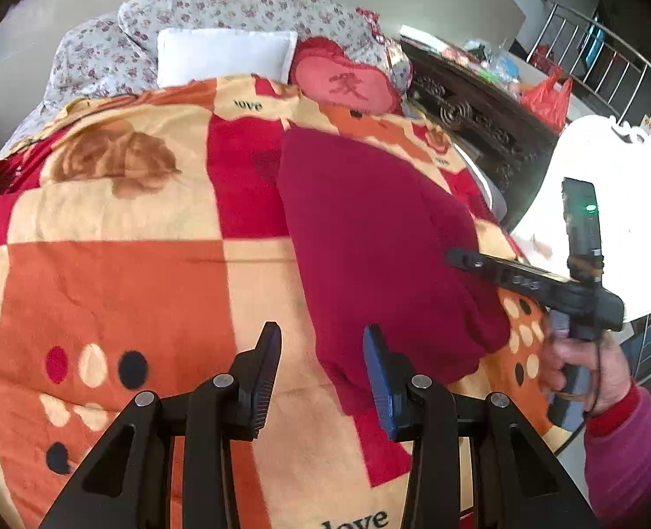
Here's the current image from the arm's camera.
the spot at pixel 253,415 vs the white pillow, which is further away
If something is missing from the image, reply "absent". The white pillow.
Locate the red heart cushion with one point. If something is missing from the image, reply "absent". 347,86
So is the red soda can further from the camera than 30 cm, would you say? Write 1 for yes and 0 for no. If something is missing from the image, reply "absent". absent
is the spot at pixel 215,325 behind the spot at pixel 169,434 depth-wise
Write 1 for yes and 0 for no. 1
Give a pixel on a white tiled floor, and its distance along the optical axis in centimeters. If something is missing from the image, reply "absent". absent
